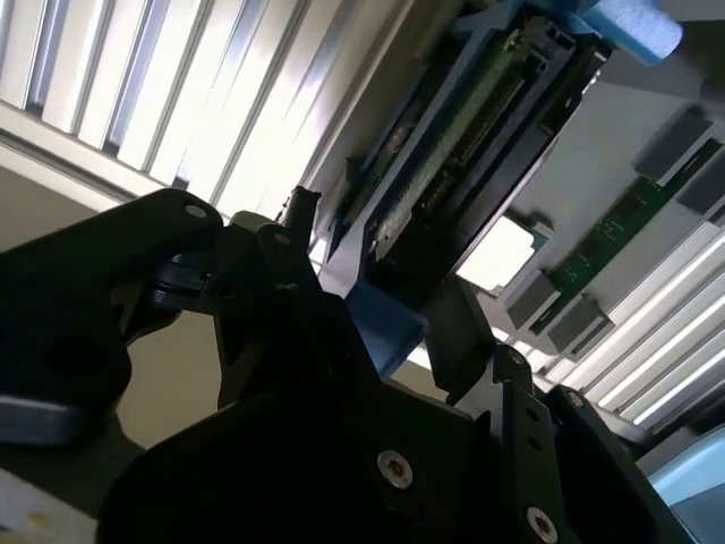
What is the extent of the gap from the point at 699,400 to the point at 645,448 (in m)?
0.060

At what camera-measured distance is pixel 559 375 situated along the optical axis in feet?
1.092

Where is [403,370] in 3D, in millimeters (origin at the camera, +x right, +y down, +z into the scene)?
(31, 72, 322)

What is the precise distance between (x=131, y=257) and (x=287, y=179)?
0.184 metres

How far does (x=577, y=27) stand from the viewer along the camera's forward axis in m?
0.088

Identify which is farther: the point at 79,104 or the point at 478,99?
the point at 79,104

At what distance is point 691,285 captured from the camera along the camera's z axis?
291mm

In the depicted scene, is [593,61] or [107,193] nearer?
[593,61]

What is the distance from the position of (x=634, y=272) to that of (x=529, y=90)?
24.2 centimetres

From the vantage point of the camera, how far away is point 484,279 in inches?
10.52

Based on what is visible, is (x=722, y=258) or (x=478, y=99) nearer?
(x=478, y=99)

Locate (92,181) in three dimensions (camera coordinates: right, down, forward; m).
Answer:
(-0.160, -0.052, 0.265)

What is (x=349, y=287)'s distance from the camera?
11.3cm

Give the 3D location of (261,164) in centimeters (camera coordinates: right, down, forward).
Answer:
(-5.7, -6.0, 25.6)

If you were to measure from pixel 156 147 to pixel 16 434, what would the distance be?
0.228m

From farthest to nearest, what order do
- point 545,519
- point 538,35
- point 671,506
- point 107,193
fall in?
point 671,506, point 107,193, point 538,35, point 545,519

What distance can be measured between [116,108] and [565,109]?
0.777 ft

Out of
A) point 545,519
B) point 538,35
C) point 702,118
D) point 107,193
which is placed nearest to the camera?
point 545,519

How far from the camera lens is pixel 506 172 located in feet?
0.322

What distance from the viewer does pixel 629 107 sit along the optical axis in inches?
9.13

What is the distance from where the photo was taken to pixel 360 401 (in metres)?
0.075

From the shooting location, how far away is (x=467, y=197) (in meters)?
0.101

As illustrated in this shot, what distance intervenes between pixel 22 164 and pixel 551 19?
288 mm
